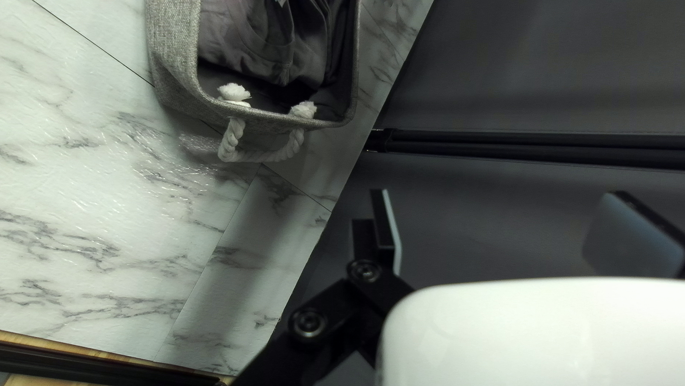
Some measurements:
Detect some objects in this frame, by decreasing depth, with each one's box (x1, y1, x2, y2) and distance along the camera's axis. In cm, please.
1. dark cloth: [198, 0, 347, 89], 45.1 cm
2. black metal pole: [365, 129, 685, 170], 38.8 cm
3. gray fabric basket: [146, 0, 361, 134], 33.3 cm

